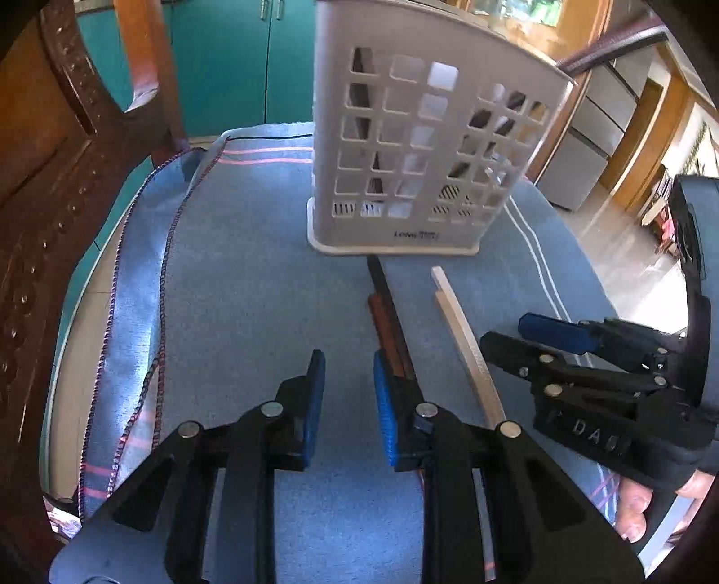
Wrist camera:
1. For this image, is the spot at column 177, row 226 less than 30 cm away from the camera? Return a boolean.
True
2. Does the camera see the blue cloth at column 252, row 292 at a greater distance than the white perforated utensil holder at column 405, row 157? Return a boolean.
True
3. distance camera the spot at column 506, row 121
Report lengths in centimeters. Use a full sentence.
The z-distance from the camera to the spot at column 506, row 121 is 10.9 cm.
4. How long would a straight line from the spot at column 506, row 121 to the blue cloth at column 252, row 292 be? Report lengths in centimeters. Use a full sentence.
distance from the spot at column 506, row 121 to the blue cloth at column 252, row 292 is roughly 17.3 cm
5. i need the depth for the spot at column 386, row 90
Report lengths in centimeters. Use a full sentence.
Measured from the camera, the spot at column 386, row 90 is 9.8 cm away.
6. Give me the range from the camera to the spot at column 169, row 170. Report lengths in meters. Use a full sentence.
The range from the camera to the spot at column 169, row 170 is 0.187 m.
